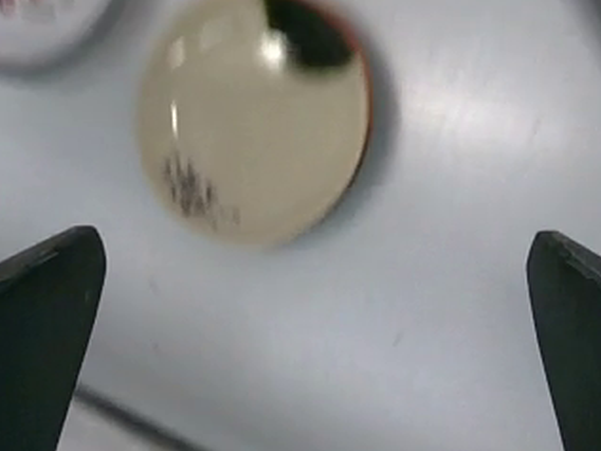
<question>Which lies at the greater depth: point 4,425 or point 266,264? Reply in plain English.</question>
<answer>For point 4,425 versus point 266,264, the deeper object is point 266,264.</answer>
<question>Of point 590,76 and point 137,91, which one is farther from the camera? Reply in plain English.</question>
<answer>Given point 137,91 and point 590,76, the farther one from the lens is point 137,91.</answer>
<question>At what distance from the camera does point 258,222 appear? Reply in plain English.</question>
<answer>From where the picture was taken, point 258,222 is about 46.1 centimetres away.</answer>
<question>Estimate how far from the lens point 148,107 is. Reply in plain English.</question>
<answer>Seen from the camera, point 148,107 lies at a depth of 49.7 centimetres.</answer>
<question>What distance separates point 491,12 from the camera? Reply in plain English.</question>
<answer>The range from the camera to point 491,12 is 40.1 centimetres.</answer>
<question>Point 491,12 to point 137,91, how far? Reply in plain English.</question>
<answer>The straight-line distance between point 491,12 and point 137,91 is 24.0 centimetres.</answer>
